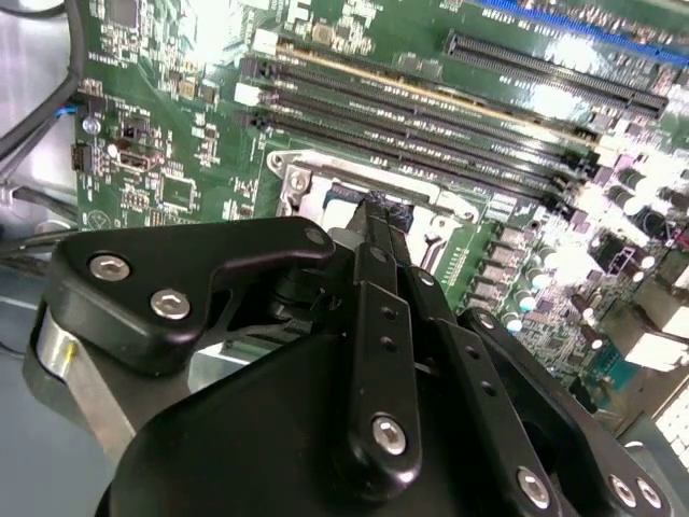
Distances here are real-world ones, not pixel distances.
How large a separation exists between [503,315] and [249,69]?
0.565 ft

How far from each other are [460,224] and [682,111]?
0.100 metres

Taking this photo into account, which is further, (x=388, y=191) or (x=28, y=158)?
(x=28, y=158)

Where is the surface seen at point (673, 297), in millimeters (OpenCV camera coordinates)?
(151, 19, 193)

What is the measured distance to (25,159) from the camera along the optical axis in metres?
0.224

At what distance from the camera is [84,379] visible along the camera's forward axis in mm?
69

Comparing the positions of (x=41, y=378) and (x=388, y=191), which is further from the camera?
(x=388, y=191)

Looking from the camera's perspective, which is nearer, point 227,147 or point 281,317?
point 281,317

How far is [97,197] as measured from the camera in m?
0.215

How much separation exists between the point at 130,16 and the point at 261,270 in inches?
5.79

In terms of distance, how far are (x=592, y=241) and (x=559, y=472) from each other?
15.0 centimetres

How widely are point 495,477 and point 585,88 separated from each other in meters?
0.161

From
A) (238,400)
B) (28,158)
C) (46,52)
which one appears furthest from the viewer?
(28,158)

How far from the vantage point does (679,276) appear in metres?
0.195

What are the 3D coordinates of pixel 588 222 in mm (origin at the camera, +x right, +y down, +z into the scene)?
(116, -16, 201)

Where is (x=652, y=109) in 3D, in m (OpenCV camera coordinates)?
(0.123, -0.058, 0.168)

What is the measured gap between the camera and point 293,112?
185mm

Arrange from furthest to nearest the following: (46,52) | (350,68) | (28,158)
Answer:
(28,158), (46,52), (350,68)

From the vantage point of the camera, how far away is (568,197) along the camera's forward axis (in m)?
0.187

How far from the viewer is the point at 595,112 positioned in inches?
6.96

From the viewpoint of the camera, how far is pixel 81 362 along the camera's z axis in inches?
2.73

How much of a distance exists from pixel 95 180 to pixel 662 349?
11.18 inches

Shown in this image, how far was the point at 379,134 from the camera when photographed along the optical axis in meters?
0.187
